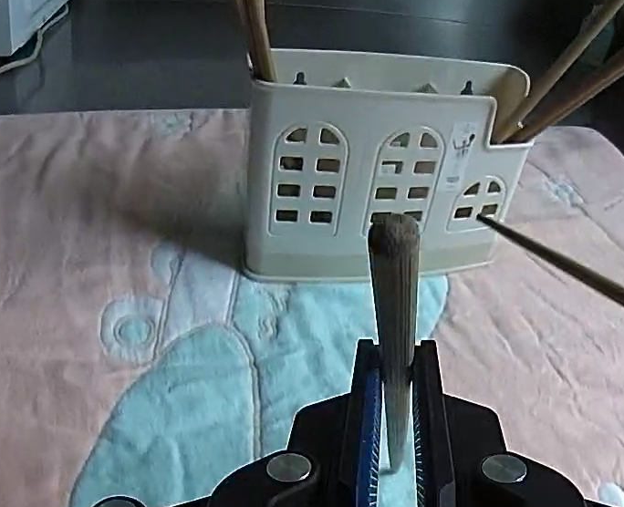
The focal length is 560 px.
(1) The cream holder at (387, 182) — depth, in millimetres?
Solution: 351 mm.
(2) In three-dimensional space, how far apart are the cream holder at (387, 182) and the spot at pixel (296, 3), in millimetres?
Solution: 805 mm.
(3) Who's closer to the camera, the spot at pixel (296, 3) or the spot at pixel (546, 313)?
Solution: The spot at pixel (546, 313).
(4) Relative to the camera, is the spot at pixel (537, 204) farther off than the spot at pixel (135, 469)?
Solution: Yes.
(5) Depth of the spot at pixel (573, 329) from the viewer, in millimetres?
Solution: 373 mm.
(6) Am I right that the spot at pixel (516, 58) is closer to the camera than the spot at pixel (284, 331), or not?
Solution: No.
